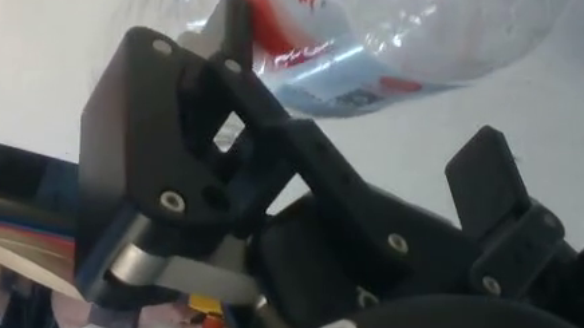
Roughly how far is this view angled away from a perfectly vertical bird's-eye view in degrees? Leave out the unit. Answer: 70
